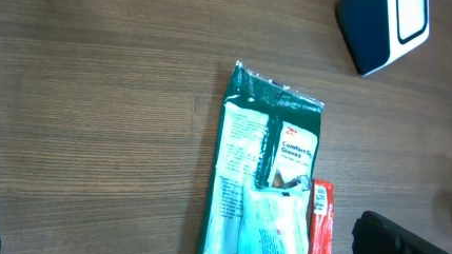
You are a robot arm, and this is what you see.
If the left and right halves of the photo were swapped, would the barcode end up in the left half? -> Yes
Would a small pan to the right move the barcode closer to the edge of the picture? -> No
